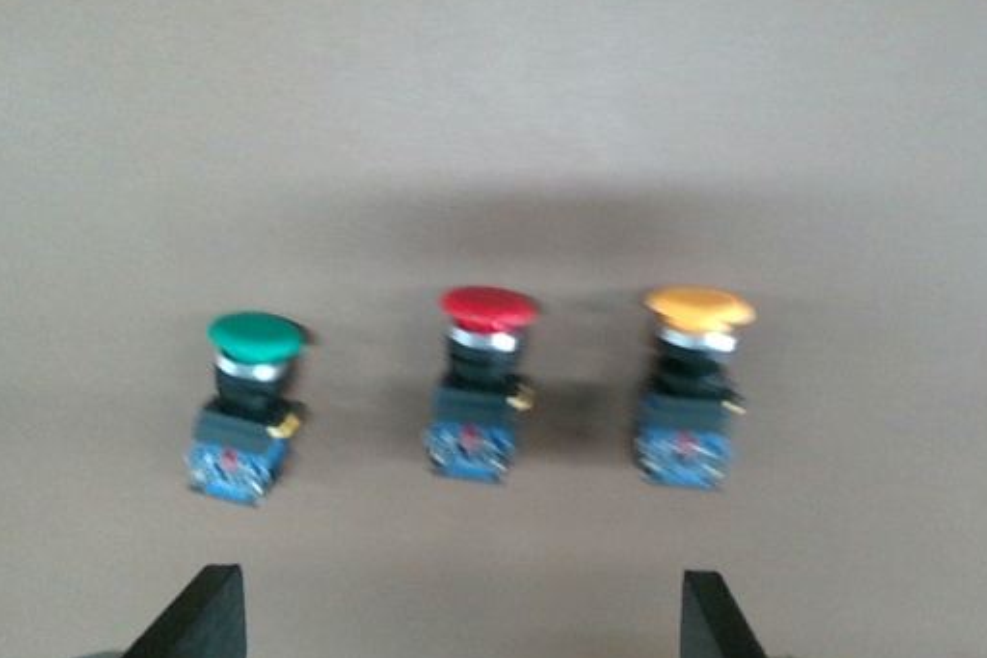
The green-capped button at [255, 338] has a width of 1.4 inches.
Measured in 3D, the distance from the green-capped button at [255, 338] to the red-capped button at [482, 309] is 3.8 inches.
